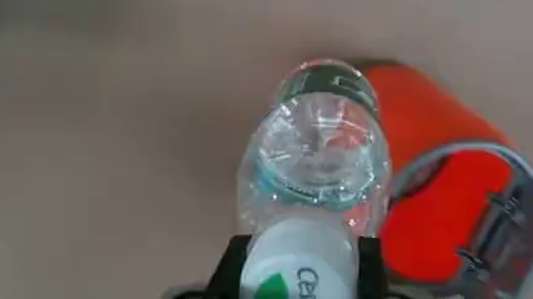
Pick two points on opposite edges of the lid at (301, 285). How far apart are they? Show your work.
True size ≈ 2.9 cm
Edge pixels: (241, 285), (356, 285)
Size in pixels = 356 - 241 = 115 px
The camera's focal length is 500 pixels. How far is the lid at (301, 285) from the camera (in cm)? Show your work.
Distance = focal length · true size / size in pixels = 500 · 2.9 / 115 = 12.6 cm
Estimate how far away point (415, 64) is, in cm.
59.8
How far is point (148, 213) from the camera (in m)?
0.580
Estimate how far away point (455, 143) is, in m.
0.391
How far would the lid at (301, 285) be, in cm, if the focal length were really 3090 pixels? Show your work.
Distance = focal length · true size / size in pixels = 3090 · 2.9 / 115 = 77.9 cm
